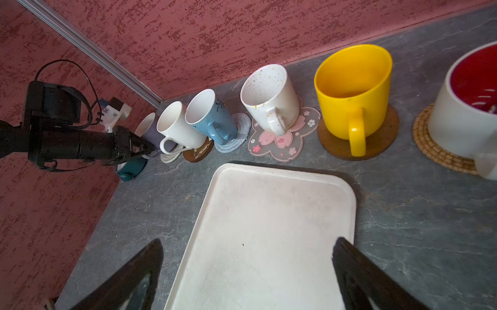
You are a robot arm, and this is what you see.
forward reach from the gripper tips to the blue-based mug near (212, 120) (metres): 0.268
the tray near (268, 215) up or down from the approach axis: down
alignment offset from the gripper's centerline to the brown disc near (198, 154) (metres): 0.124 to the left / 0.119 down
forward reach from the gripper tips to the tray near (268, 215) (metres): 0.158
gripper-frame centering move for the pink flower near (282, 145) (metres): 0.071 to the right / 0.054 down
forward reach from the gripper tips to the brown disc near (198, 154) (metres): 0.339
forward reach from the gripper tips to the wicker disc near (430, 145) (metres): 0.143
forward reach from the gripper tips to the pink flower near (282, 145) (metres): 0.250
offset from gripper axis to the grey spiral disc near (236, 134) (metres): 0.025 to the left / 0.063 down
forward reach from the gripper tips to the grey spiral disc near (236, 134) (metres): 0.323
